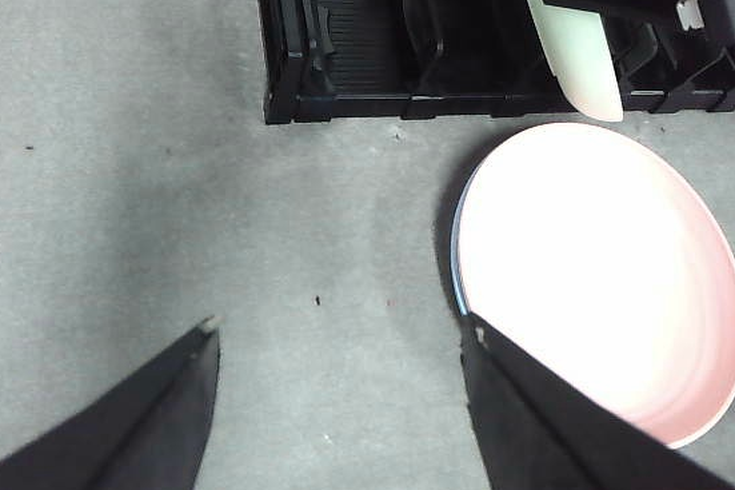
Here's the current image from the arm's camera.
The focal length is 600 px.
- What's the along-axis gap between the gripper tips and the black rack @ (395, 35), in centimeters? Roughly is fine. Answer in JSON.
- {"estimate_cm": 33}
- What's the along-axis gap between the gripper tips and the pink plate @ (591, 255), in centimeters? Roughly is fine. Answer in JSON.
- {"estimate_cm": 26}
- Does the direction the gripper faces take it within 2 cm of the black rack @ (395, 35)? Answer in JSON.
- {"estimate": false}
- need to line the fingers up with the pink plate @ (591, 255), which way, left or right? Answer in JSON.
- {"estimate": "right"}
